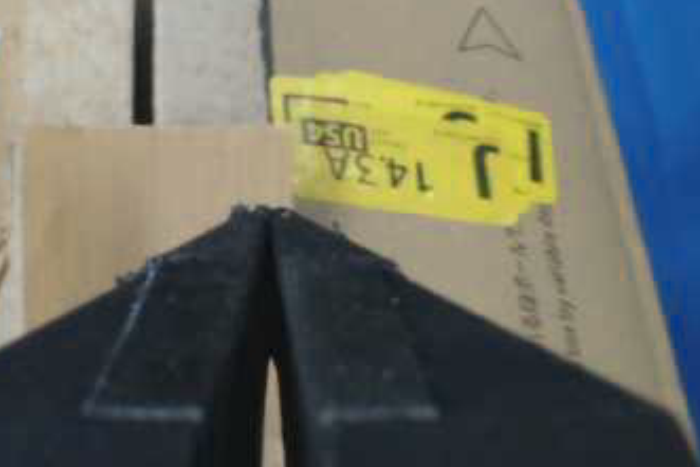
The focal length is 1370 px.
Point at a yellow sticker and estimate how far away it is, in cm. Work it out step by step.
Position in the image: (415, 155)
Endpoints: (294, 131), (552, 166)
Size in pixels = sqrt((552 - 294)^2 + (166 - 131)^2) = 260 px
Actual size ≈ 5.8 cm
Distance = focal length * actual size / size in pixels = 1370 * 5.8 / 260 = 30.6 cm
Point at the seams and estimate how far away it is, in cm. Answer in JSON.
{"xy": [146, 22], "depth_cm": 29.5}
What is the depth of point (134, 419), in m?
0.096
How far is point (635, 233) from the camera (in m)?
0.290
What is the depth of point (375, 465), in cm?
9.0
